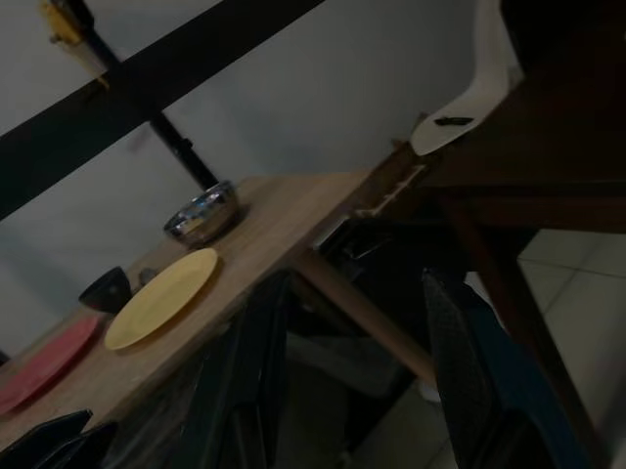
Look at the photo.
how much behind the spot at (x=499, y=335) is the spot at (x=205, y=334) about 16.4in
Guess how far the spot at (x=247, y=325) is from the lens. about 3.2in
If I'm looking through this camera, how far away is the spot at (x=484, y=408)? about 2.7in
What depth does the camera see the spot at (x=186, y=249) at? about 33.3in
How far is the spot at (x=186, y=249) to the spot at (x=499, y=335)? about 32.6in
